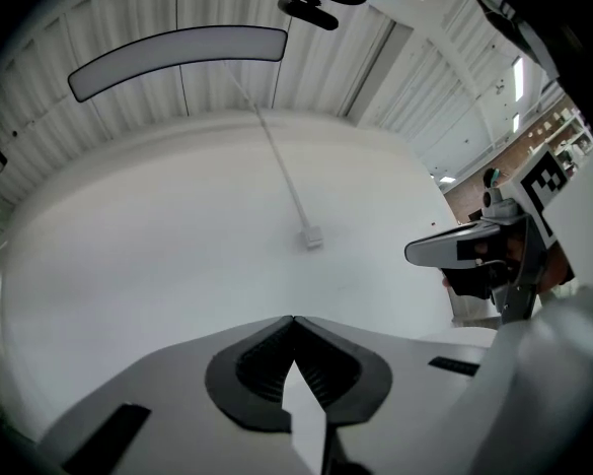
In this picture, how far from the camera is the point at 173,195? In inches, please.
24.3 in, roughly.
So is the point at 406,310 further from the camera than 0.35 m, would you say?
Yes
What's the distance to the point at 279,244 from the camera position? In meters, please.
The point at 279,244 sits about 0.661 m away.
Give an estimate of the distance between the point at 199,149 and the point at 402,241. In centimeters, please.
They're about 138.7 cm apart.
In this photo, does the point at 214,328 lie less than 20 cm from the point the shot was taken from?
No
